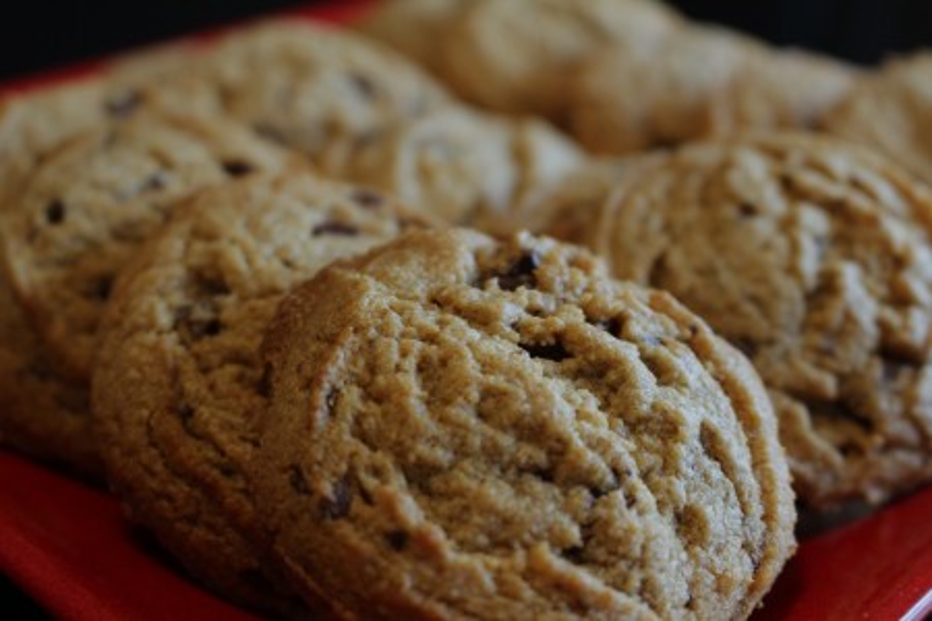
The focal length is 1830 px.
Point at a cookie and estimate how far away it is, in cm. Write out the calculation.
Position in the image: (699, 92)
Edge pixels: (568, 104), (854, 75)
Size in pixels = √((854 − 568)² + (104 − 75)²) = 287 px
Real size ≈ 6.8 cm
Depth = focal length × real size ÷ size in pixels = 1830 × 6.8 ÷ 287 = 43.4 cm
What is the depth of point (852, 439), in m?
0.330
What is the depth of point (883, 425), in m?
0.329
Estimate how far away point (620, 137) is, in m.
0.435
